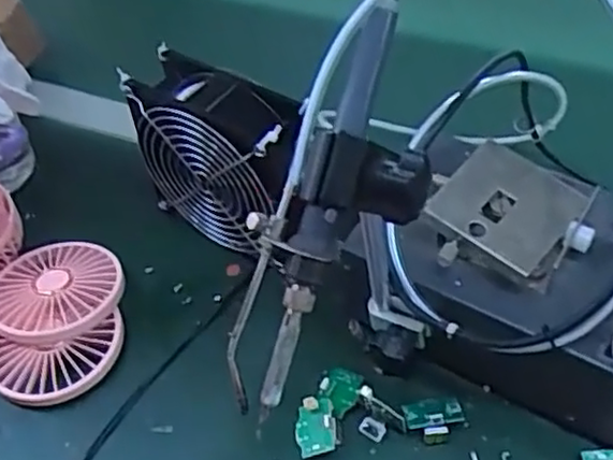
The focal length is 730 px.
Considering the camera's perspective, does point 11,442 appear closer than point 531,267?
No

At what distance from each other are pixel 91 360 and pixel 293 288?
186 millimetres

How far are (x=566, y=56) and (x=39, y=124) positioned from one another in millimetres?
440

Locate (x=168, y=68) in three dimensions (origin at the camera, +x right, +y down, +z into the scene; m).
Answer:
(-0.087, -0.101, 0.455)

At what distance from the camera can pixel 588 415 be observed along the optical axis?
400 millimetres

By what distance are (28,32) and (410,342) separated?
41.8 cm

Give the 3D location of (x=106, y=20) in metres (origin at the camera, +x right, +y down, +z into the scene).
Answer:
(-0.216, -0.226, 0.783)

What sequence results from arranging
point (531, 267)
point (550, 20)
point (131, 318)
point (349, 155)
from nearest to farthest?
point (349, 155)
point (531, 267)
point (131, 318)
point (550, 20)

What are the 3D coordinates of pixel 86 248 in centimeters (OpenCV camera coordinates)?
(-14.9, 1.3, 48.8)

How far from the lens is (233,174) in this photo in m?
0.432

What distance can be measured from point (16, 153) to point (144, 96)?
0.159 metres

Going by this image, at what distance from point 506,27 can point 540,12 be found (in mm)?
30

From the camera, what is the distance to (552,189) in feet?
1.337

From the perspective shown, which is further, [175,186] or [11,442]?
[175,186]

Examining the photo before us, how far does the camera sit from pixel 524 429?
41.2cm

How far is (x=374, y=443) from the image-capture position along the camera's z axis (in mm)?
411

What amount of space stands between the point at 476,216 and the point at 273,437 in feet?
0.540

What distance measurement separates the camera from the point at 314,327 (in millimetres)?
457

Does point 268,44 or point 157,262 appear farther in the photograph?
point 268,44

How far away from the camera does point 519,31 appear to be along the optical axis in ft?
1.996

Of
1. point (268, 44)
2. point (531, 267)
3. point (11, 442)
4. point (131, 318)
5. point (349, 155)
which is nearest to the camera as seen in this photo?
point (349, 155)

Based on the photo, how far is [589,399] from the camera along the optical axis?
40.1 cm

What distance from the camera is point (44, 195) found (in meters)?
0.568
